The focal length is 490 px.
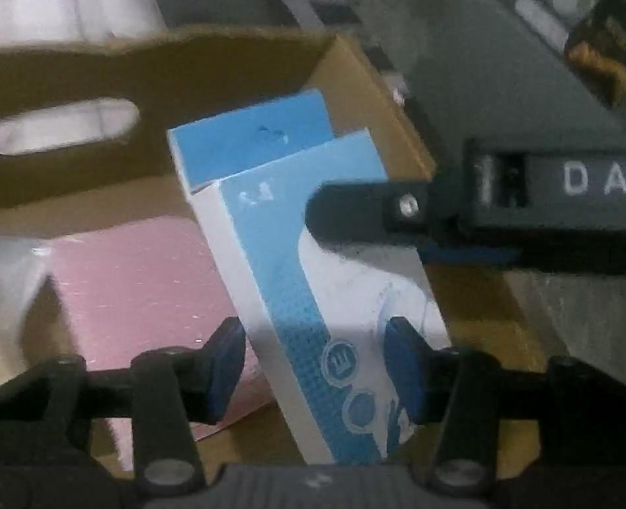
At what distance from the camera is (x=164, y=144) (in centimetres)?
25.2

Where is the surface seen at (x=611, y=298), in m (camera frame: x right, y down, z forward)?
(0.913, 0.151, 1.309)

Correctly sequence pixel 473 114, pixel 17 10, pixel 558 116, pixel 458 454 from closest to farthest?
pixel 458 454 → pixel 17 10 → pixel 558 116 → pixel 473 114

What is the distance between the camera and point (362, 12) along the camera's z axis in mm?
1347

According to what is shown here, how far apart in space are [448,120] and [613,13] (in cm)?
49.1

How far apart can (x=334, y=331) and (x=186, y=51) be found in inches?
5.46

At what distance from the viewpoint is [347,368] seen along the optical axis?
0.140 m

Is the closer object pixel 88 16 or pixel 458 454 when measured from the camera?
pixel 458 454

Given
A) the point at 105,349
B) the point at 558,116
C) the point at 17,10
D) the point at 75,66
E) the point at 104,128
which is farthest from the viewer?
the point at 558,116

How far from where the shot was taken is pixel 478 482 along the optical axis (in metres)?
0.060

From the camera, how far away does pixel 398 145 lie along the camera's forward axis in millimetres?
241

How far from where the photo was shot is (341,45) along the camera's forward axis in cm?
24.5

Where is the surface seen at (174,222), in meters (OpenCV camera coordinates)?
(-0.069, -0.015, 0.240)

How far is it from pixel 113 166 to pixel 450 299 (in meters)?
0.188

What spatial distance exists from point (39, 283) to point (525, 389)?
19.9cm

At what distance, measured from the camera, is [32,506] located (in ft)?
0.162

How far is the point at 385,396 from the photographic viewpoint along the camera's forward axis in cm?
14.3

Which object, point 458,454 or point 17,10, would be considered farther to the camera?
point 17,10

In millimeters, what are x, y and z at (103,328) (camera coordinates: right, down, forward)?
(-92, 34, 202)

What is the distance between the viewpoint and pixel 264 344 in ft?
0.451

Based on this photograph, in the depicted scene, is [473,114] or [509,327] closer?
[509,327]

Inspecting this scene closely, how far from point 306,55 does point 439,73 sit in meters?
0.946

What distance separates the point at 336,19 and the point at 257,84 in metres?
0.368
